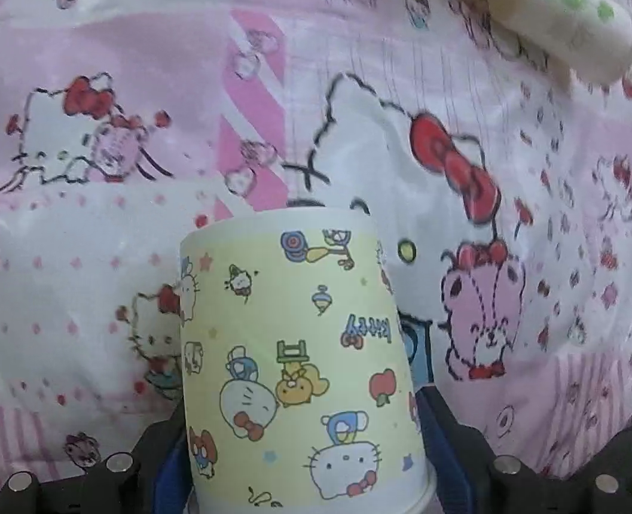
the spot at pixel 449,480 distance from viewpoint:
7.0 centimetres
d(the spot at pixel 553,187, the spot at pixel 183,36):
20.6 centimetres
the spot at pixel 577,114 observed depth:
19.2 centimetres
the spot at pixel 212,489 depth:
6.6 centimetres
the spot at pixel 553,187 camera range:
17.8 centimetres
